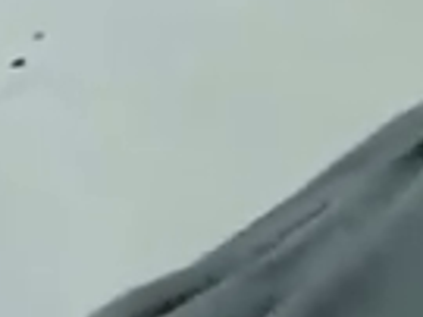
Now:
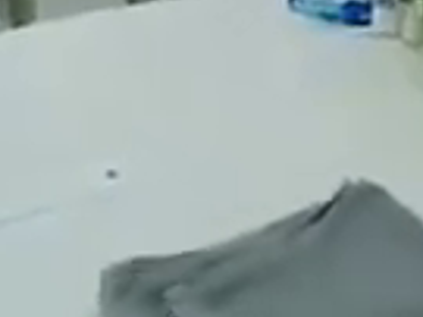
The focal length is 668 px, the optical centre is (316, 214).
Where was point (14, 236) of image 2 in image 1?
out of view
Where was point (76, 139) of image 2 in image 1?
out of view
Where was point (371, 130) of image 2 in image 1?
out of view
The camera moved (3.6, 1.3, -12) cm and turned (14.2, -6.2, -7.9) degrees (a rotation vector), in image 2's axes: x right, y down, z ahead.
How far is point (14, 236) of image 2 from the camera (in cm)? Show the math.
Match in image 1: out of view, so can't triangulate
Depth: about 45.5 cm
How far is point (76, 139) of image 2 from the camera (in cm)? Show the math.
Match in image 1: out of view, so can't triangulate
Depth: about 60.1 cm
